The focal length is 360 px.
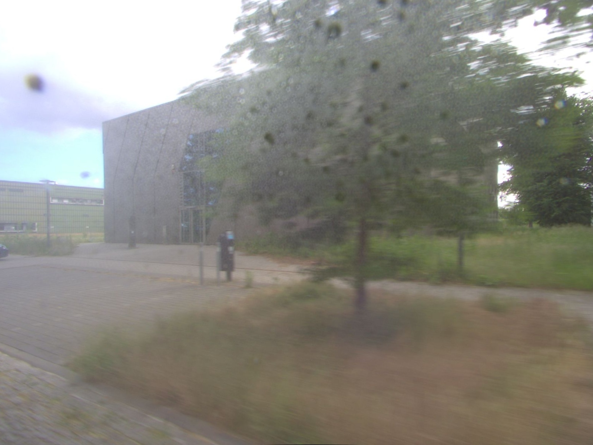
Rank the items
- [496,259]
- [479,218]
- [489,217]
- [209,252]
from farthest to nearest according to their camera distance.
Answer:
[209,252] > [496,259] > [489,217] > [479,218]

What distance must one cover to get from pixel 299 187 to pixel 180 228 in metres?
24.2

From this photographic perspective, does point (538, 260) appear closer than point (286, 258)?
Yes

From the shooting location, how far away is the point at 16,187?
72213 mm

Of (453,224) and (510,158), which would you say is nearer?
(510,158)

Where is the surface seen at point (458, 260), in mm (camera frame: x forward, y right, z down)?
(10024, 4535, 1031)

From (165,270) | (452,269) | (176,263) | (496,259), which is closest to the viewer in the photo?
(452,269)

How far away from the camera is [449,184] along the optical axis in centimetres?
473

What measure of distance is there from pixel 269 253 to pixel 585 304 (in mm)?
12227

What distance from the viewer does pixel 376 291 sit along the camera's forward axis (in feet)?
24.1

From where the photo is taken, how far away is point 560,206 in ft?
133

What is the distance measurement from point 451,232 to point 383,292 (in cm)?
238

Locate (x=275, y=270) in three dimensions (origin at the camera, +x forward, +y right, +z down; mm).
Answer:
(11873, -663, 1516)

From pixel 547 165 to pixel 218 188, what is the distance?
160 ft

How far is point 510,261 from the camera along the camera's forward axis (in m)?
8.83

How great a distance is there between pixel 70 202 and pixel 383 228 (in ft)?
296

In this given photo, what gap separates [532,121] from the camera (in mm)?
3182

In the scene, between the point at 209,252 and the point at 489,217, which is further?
the point at 209,252

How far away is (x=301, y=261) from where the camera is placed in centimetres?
1379

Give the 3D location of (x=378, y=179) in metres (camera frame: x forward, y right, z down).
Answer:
(3.82, 0.87, -0.44)

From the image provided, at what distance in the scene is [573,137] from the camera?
387 centimetres

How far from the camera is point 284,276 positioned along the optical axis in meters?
10.5

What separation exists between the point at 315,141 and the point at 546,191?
4405cm
